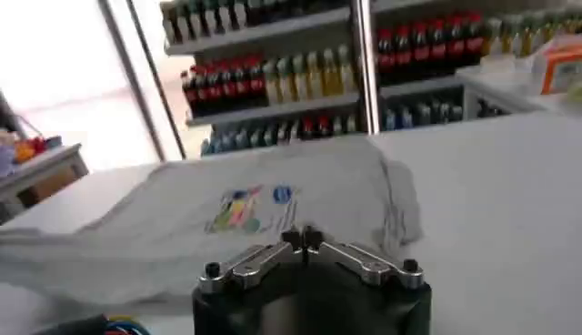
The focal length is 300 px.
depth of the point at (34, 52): 2166mm
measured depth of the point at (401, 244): 368mm
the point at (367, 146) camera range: 652mm
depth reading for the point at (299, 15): 1338mm
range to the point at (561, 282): 282mm
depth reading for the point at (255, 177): 617mm
